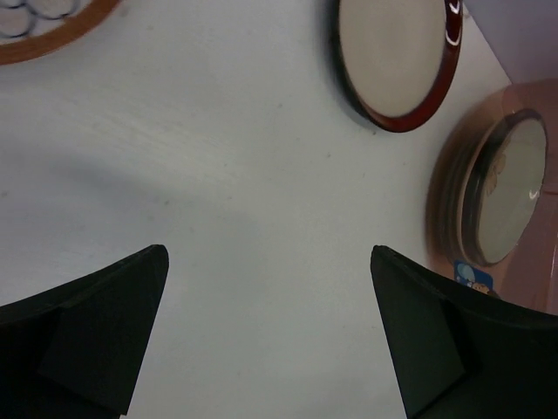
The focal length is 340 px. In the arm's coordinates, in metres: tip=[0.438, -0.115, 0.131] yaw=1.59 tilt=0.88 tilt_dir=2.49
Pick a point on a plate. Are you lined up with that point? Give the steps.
Plate: pixel (397, 52)
Going straight down, the gripper lands at: (166, 203)
Error right in the image ≈ 0.264 m
Error up in the image ≈ 0.136 m
Image right, in the arm's axes = (cos(yaw), sin(yaw)) = (cos(1.59), sin(1.59)) = (-0.019, 1.000)
Image up, in the arm's axes = (-sin(yaw), cos(yaw)) = (-1.000, -0.019)
Move = error right · image right + error up · image up = 0.264 · (-0.019, 1.000) + 0.136 · (-1.000, -0.019) = (-0.141, 0.261) m
Goal = tip + move = (0.438, -0.115) + (-0.141, 0.261) = (0.297, 0.146) m
Distance to move = √((-0.141)² + 0.261²) = 0.297 m
Lined up (within 0.02 m)? 0.297 ≥ 0.02, so no
